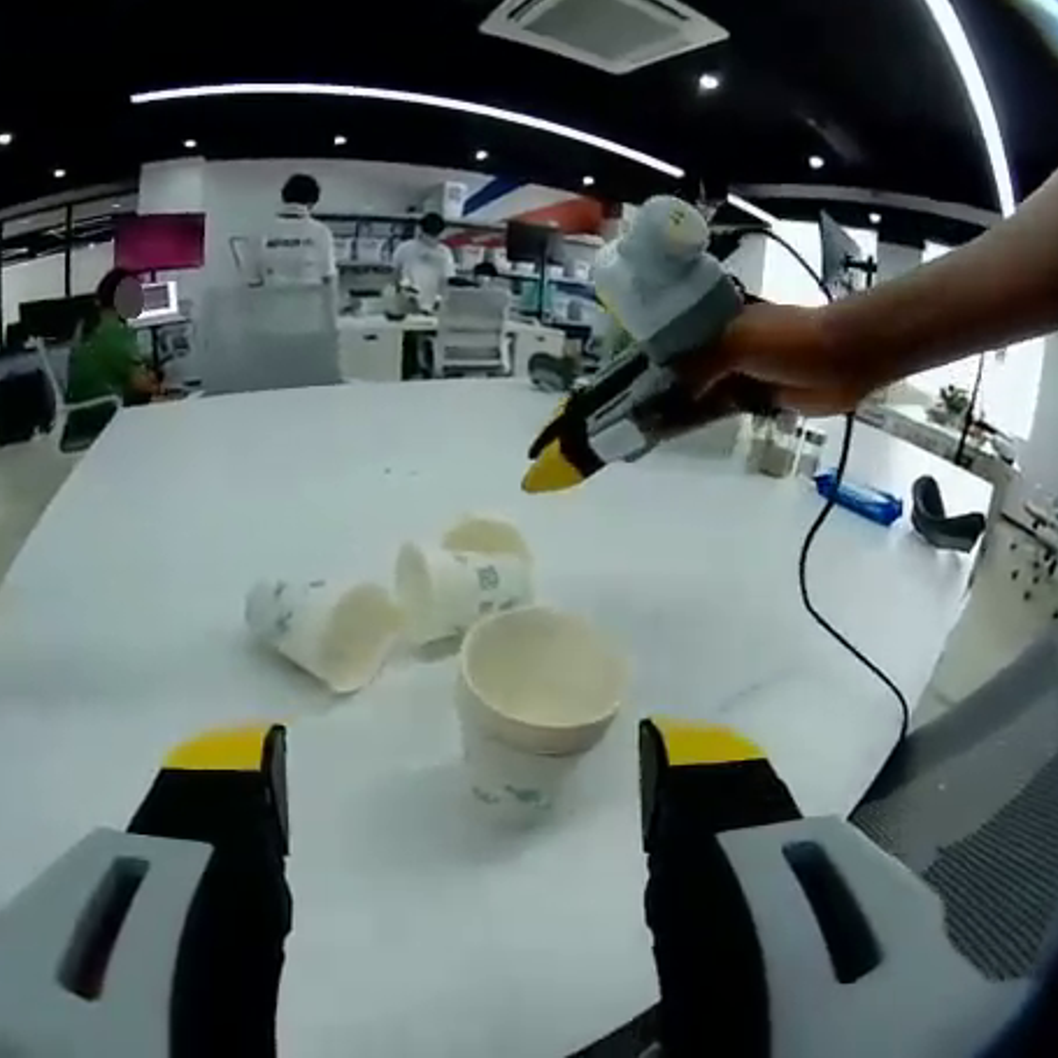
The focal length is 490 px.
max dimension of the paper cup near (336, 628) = 9.1 centimetres
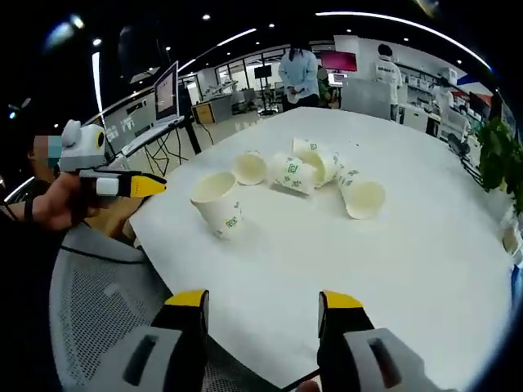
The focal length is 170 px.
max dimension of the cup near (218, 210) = 10.1 centimetres
